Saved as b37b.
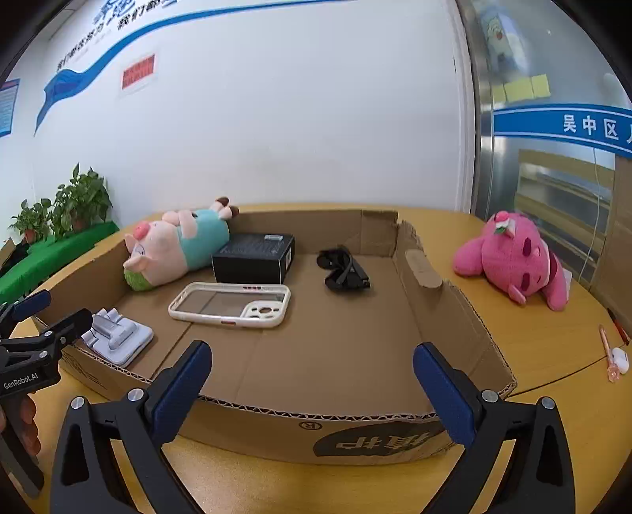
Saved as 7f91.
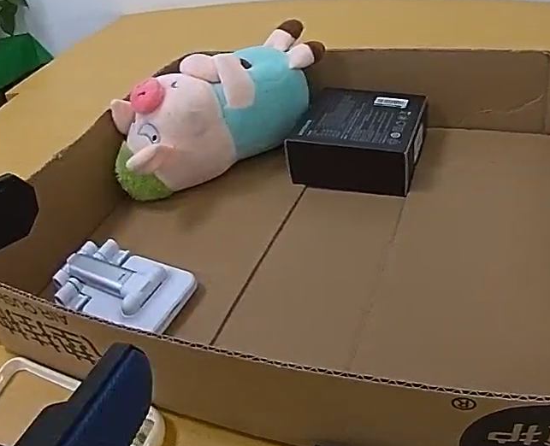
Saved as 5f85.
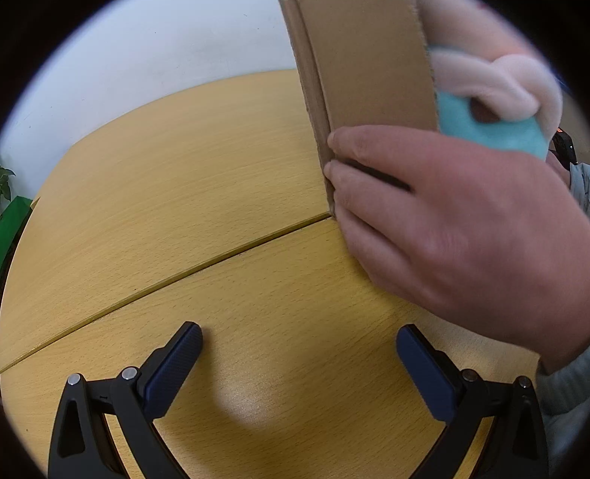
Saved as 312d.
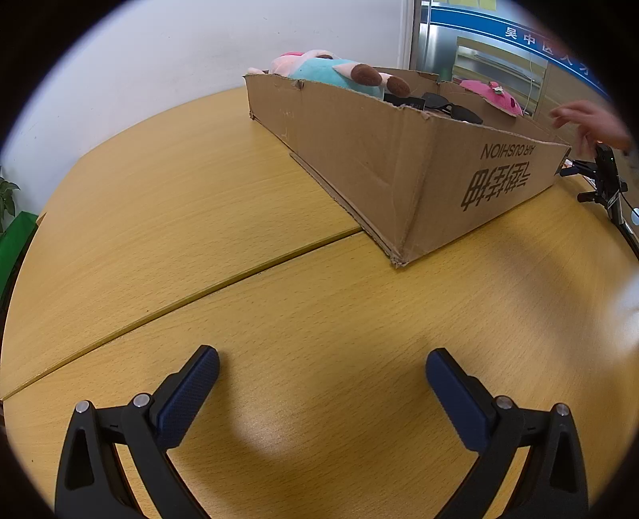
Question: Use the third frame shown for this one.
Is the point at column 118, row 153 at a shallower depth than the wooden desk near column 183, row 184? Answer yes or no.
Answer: no

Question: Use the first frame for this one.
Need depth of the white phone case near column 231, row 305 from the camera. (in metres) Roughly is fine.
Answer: Depth: 0.27 metres.

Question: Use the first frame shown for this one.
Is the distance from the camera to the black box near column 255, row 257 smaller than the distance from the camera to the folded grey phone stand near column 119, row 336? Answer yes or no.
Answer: no

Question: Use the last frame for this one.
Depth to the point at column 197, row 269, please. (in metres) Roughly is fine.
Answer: Close to 0.14 metres.

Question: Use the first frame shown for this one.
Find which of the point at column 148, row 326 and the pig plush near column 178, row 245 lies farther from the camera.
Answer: The pig plush near column 178, row 245, it's more distant.

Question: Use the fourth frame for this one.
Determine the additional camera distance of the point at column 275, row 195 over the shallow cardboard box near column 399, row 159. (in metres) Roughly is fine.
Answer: Looks like 0.09 metres.

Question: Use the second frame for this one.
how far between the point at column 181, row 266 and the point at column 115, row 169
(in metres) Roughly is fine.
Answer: approx 0.11 metres

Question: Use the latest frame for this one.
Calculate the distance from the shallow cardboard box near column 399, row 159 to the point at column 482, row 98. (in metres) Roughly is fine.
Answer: Close to 0.46 metres.

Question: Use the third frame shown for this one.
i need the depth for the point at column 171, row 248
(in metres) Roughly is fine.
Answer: The depth is 0.14 metres.

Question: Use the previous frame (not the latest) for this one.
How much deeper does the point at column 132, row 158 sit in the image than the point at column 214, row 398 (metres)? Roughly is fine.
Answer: Close to 0.16 metres.

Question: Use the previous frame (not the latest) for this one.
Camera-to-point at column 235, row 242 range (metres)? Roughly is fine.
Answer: I'd estimate 0.14 metres.

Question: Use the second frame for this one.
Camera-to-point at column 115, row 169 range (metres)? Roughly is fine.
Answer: Its depth is about 0.43 metres.

